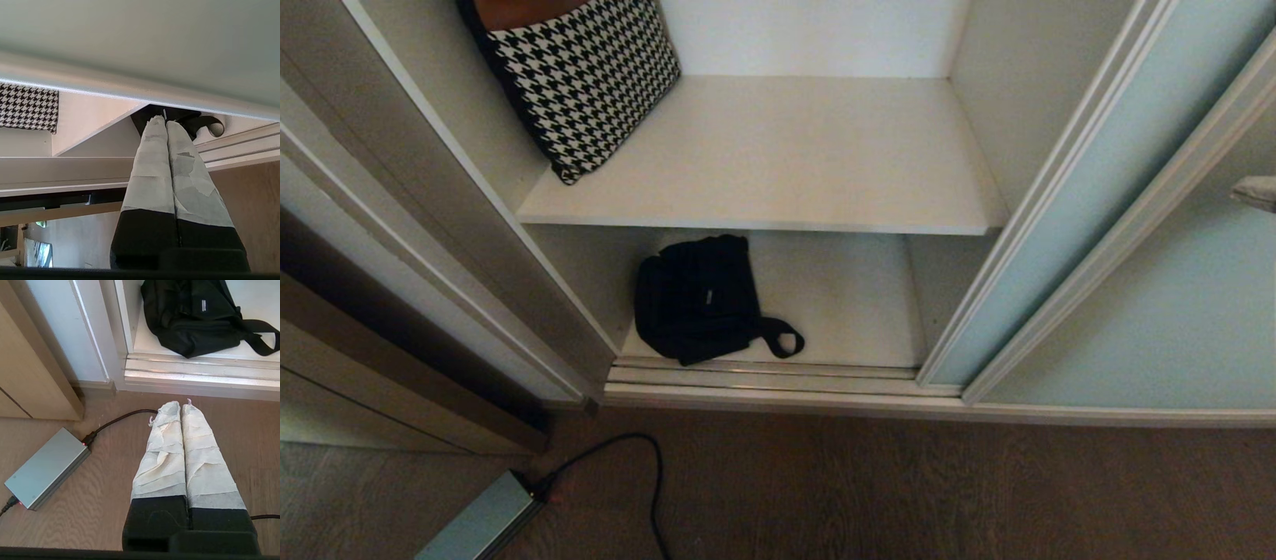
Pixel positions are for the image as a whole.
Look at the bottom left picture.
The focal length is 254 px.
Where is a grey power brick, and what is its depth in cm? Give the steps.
Position in the image: (46, 469)
Edges: (33, 454), (62, 483)
Apparent size = √((62 - 33)² + (483 - 454)²) = 41 px
True size ≈ 11.3 cm
Depth = focal length × true size / apparent size = 254 × 11.3 / 41 = 70.0 cm
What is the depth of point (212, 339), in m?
0.74
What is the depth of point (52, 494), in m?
0.70
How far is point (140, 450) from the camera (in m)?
0.75
